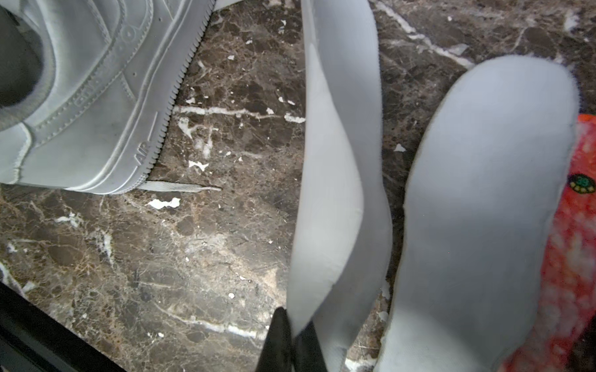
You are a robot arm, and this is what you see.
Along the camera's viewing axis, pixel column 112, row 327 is 18.6 centimetres out.
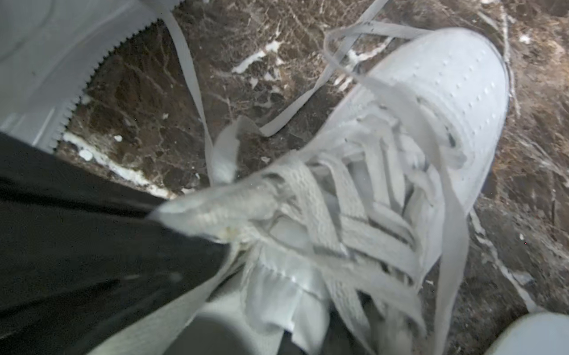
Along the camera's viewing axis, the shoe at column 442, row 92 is 14.1 centimetres out.
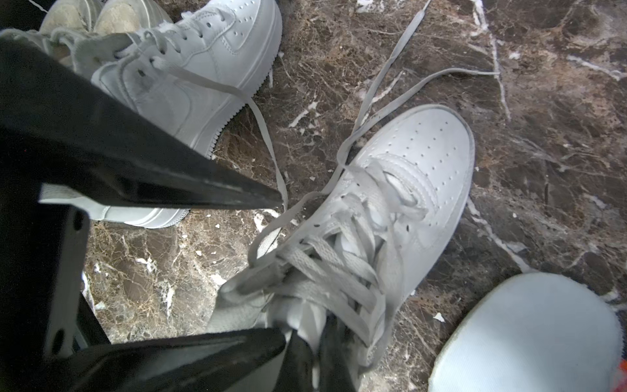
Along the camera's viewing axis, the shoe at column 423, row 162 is 15.2 centimetres out.
